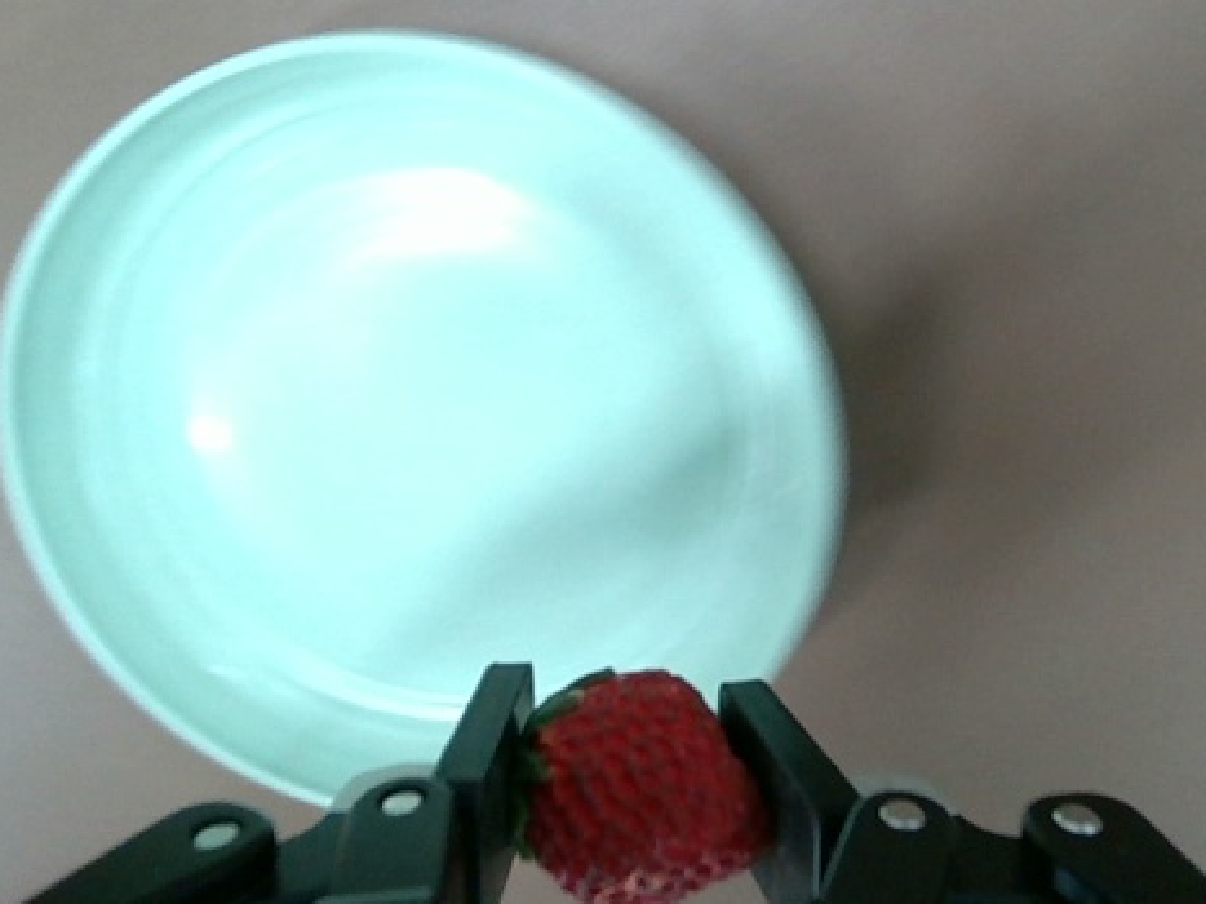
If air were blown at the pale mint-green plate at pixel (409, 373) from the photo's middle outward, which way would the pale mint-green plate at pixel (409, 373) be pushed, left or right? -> left
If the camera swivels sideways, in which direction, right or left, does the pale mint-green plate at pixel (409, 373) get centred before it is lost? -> left
